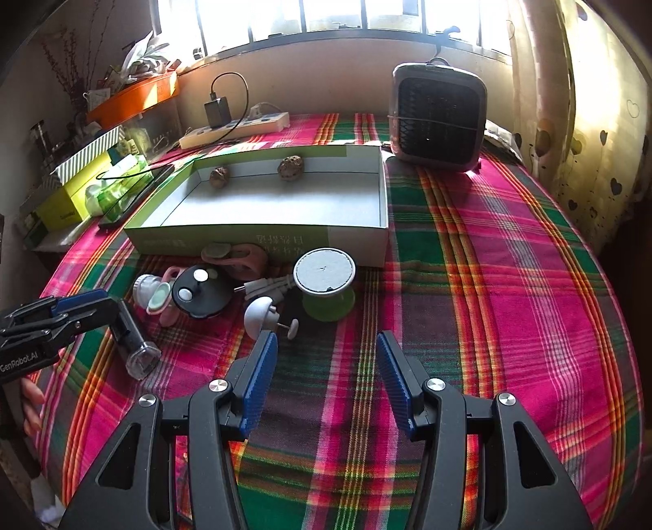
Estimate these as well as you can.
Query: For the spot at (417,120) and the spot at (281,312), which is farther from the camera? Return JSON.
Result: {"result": "spot at (417,120)"}
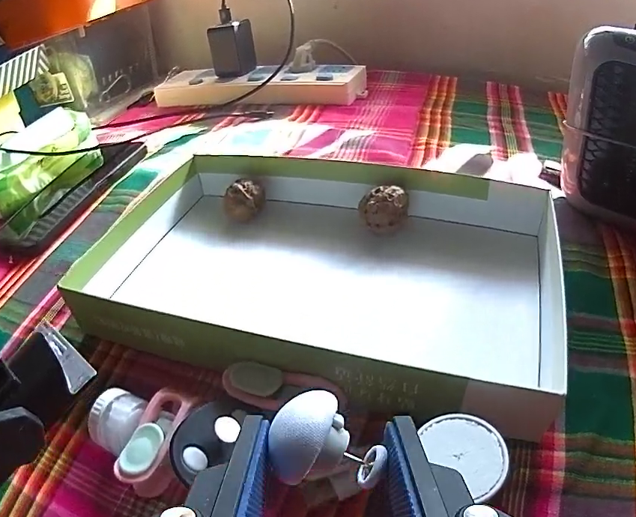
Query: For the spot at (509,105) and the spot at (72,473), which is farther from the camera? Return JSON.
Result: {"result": "spot at (509,105)"}
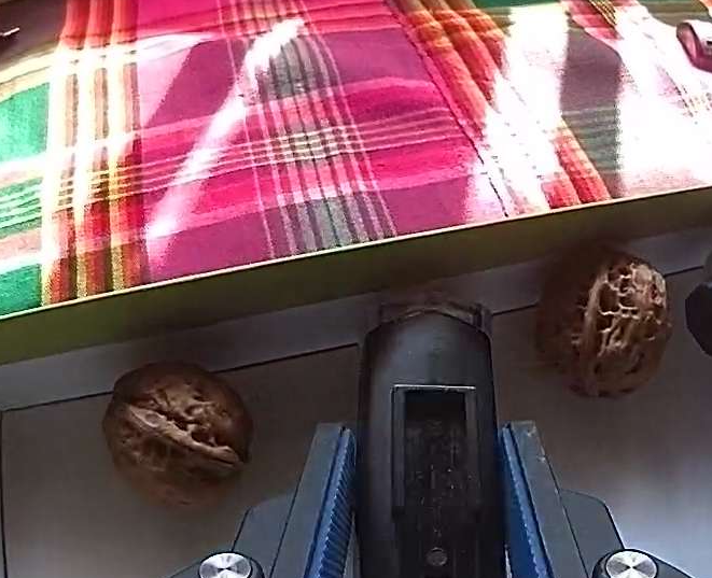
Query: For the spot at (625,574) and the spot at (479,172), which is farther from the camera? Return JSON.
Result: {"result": "spot at (479,172)"}
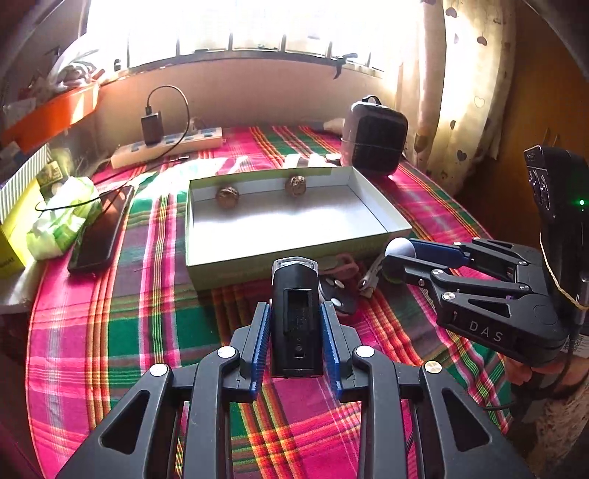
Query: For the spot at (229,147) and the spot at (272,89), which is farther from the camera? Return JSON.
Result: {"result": "spot at (272,89)"}
